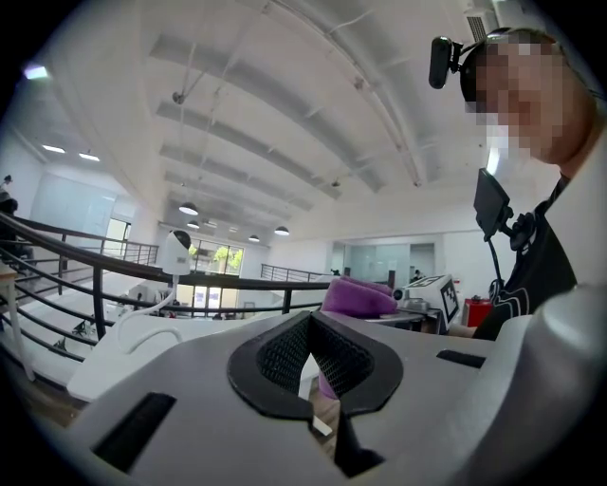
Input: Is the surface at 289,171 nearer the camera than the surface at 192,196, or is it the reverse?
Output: the surface at 289,171
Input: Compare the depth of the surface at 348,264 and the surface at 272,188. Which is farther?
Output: the surface at 348,264
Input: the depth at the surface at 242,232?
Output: approximately 7.08 m
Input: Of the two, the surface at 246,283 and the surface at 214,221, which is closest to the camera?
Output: the surface at 246,283
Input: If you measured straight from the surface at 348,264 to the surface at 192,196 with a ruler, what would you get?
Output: approximately 7.48 m
